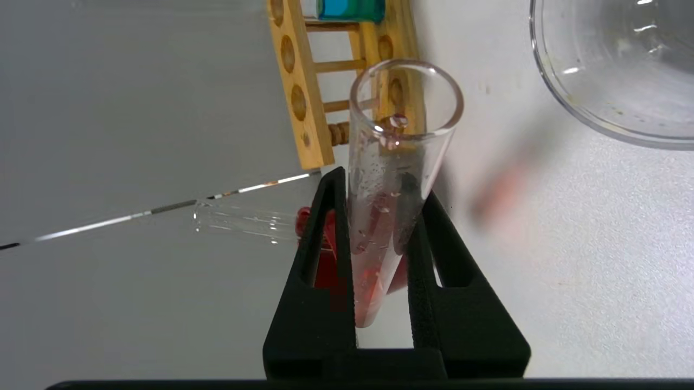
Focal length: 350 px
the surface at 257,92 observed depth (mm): 412
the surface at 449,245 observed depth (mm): 95
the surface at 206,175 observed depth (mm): 393
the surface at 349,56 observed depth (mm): 317
